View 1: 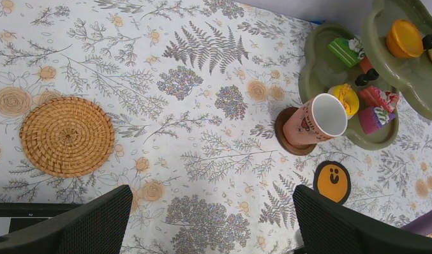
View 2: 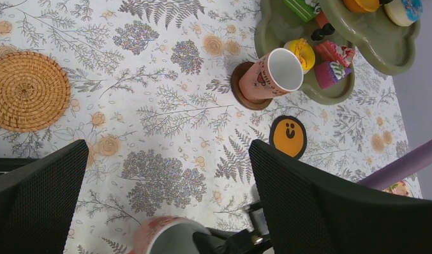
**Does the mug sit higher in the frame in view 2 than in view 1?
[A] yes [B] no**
[A]

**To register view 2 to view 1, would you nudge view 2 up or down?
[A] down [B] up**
[A]

